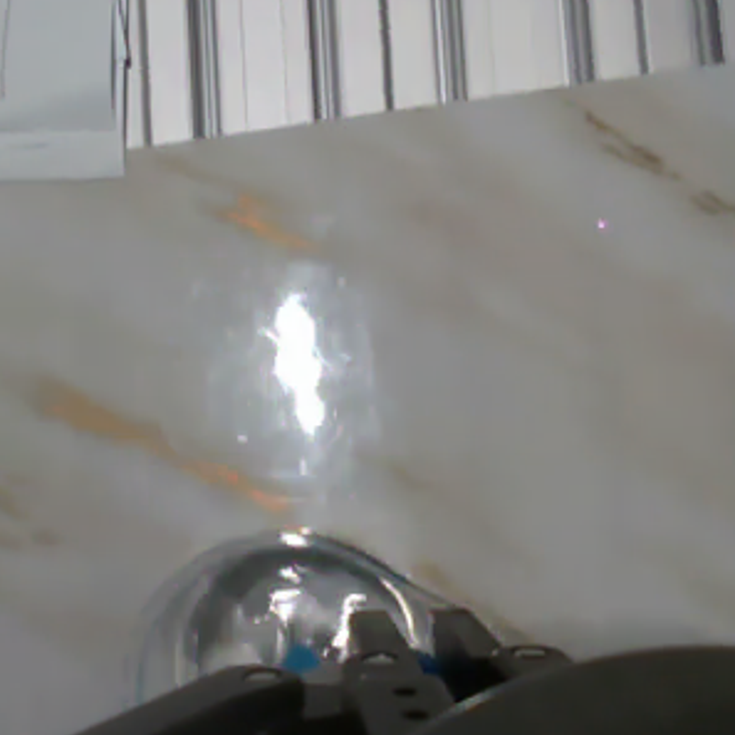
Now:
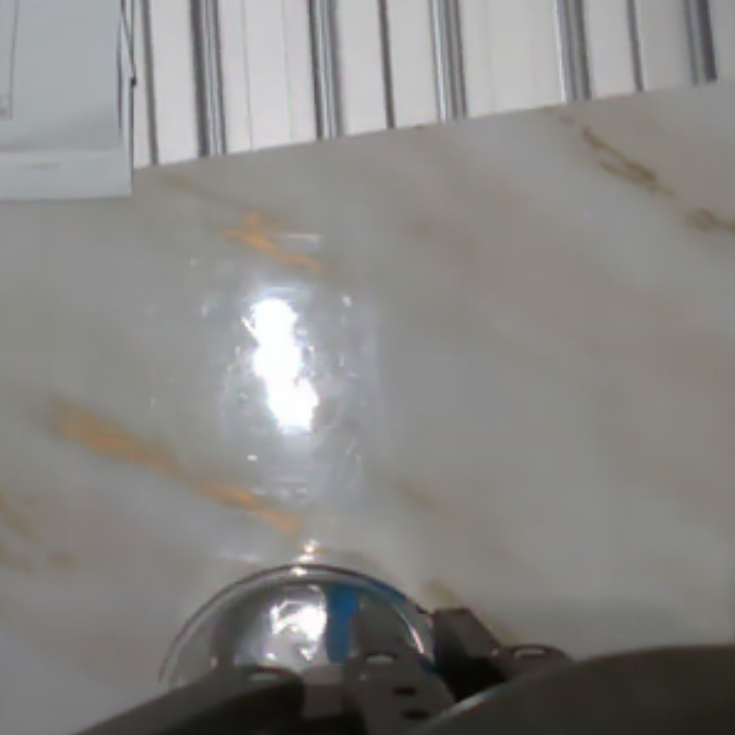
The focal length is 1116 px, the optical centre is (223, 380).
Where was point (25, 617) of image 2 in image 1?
[9, 603]
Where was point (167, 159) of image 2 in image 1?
[160, 141]
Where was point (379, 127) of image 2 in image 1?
[378, 109]
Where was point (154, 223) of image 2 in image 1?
[147, 204]
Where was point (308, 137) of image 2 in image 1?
[304, 119]
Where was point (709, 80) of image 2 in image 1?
[716, 62]
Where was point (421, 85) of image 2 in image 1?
[421, 66]
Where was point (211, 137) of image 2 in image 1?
[206, 118]
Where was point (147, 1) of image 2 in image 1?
out of view
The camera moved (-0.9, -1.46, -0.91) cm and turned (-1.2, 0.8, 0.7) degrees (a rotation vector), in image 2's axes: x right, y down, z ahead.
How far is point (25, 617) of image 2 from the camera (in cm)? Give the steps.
Match in image 1: (9, 603)
Lens distortion: small
Without the rotation = (9, 603) rotated by (1.2, -0.8, -0.7) degrees = (-4, 582)
Shift in y = 582 - 617 = -35 px
Pixels from centre = 582 - 380 = 202 px
Depth = (focal length × move down - pixels from centre × move ahead) / shift = (1116 × (-1.46) - 202 × (-0.91)) / (-35) = (-1629.36 - (-183.82)) / (-35) = -1445.54 / (-35) = 41.3 cm
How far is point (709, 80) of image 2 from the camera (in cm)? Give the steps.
Match in image 1: (716, 62)
Lens distortion: small
Without the rotation = (716, 62) rotated by (1.2, -0.8, -0.7) degrees = (696, 33)
Shift in y = 33 - 80 = -47 px
Pixels from centre = 33 - 380 = -347 px
Depth = (focal length × move down - pixels from centre × move ahead) / shift = (1116 × (-1.46) - (-347) × (-0.91)) / (-47) = (-1629.36 - 315.77) / (-47) = -1945.13 / (-47) = 41.4 cm
